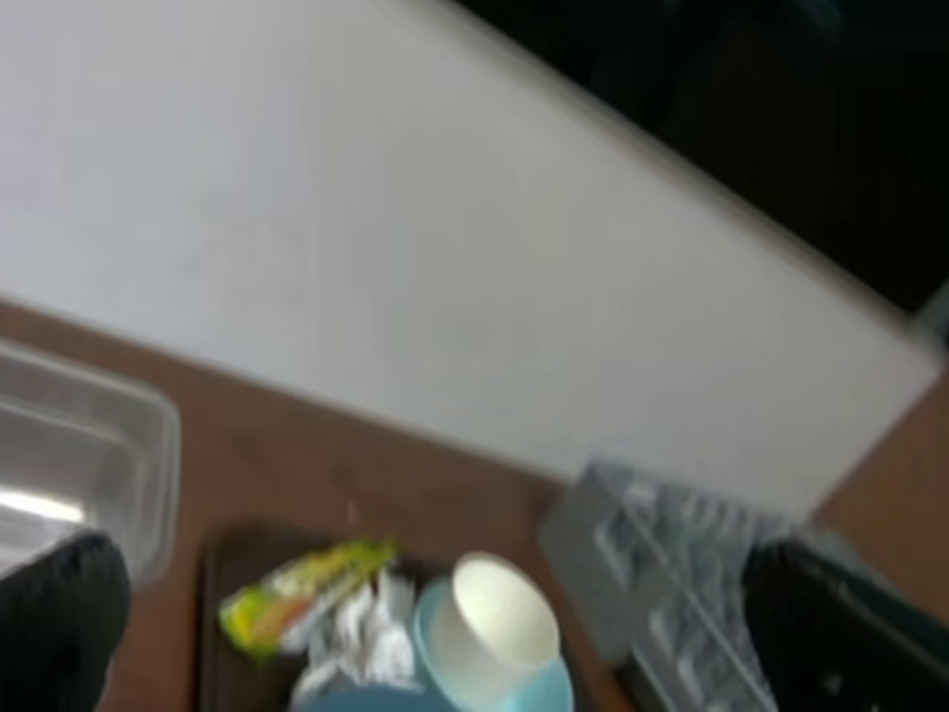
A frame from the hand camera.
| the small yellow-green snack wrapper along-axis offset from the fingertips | 9 inches. |
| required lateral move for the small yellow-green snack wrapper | Left. |
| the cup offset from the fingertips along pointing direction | 9 inches. |
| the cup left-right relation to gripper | Right. |
